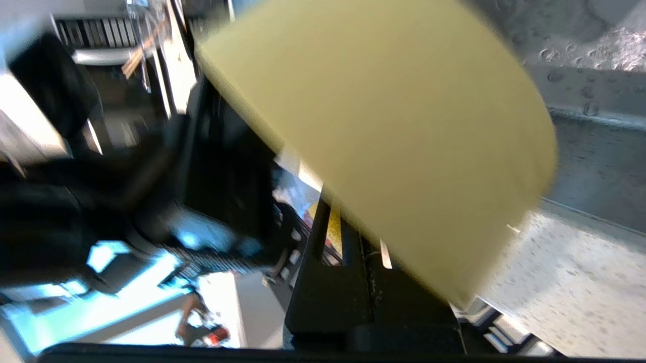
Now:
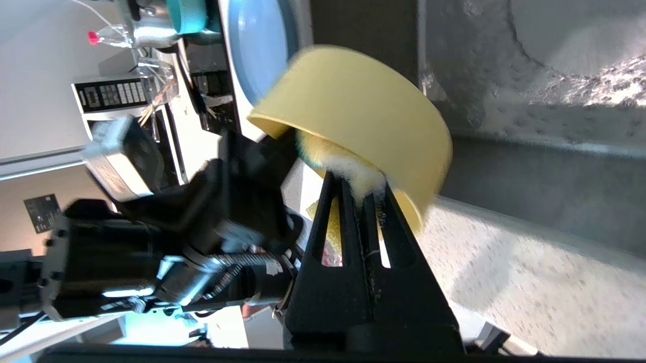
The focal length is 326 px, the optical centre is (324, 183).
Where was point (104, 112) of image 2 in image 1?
[87, 52]
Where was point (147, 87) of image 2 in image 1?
[136, 27]
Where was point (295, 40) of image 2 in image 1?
out of view
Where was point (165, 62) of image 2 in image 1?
[157, 1]
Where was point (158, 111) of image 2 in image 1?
[150, 56]
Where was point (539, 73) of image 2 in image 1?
[606, 33]
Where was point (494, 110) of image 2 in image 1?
[535, 76]
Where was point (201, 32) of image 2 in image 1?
out of view
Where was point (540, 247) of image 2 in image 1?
[608, 248]
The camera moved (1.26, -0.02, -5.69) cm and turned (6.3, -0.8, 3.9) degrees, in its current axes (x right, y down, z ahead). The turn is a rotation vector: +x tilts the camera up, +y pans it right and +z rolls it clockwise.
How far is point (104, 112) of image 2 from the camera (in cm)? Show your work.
In image 1: (87, 52)
Lens distortion: small
With the camera's turn undone = (87, 52) rotated by (-6.3, 0.8, -3.9) degrees = (95, 108)
Disparity in x = 95 - 104 = -9 px, too small to triangulate
Depth by eye ≈ 113.5 cm
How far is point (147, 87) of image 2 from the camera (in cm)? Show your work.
In image 1: (136, 27)
Lens distortion: small
With the camera's turn undone = (136, 27) rotated by (-6.3, 0.8, -3.9) degrees = (141, 82)
Disparity in x = 141 - 147 = -6 px, too small to triangulate
Depth by eye ≈ 112.5 cm
